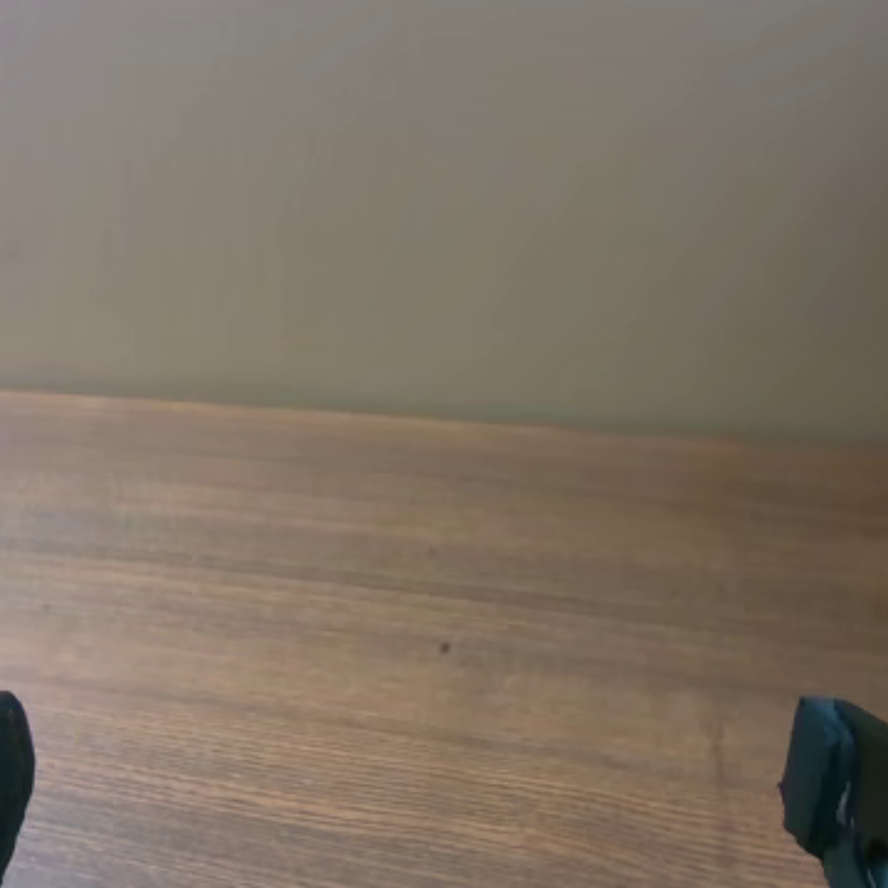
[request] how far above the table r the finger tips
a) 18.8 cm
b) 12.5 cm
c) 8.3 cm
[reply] a) 18.8 cm
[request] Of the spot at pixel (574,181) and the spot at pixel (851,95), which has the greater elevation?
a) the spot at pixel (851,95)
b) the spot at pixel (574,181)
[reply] a) the spot at pixel (851,95)
